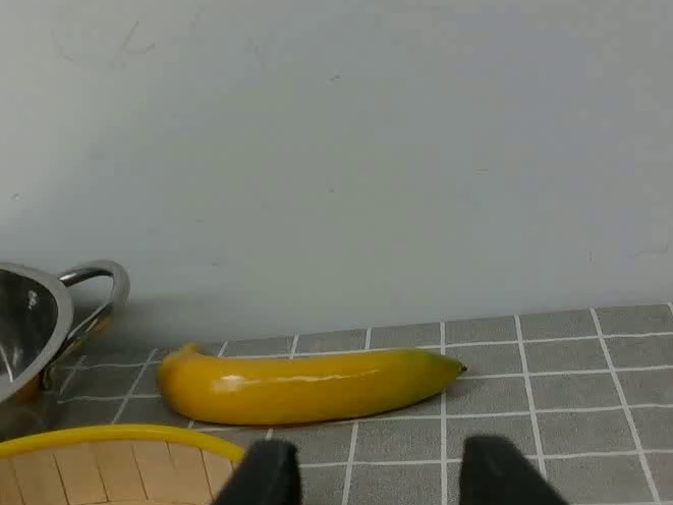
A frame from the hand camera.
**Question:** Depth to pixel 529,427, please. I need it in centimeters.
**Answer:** 48.1

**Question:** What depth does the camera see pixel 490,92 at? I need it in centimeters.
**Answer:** 54.5

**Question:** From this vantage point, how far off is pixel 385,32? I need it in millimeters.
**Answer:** 531

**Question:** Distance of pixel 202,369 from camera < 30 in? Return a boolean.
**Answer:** true

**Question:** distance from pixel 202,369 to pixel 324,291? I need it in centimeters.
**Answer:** 11.7

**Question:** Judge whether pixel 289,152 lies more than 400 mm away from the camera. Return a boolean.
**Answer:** true

